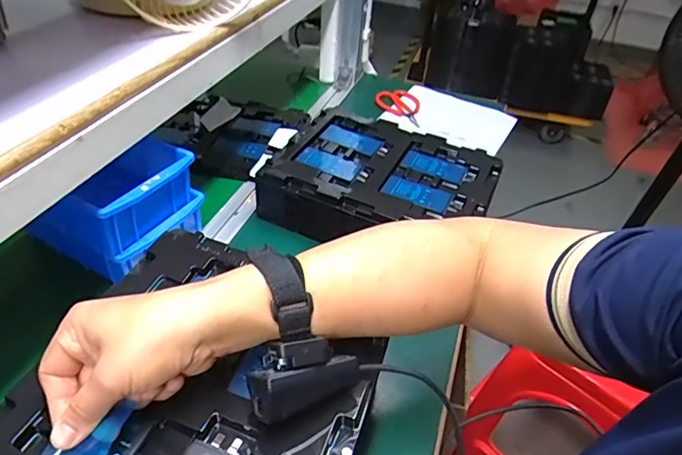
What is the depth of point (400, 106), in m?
0.93
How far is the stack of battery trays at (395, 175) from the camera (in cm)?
67.9
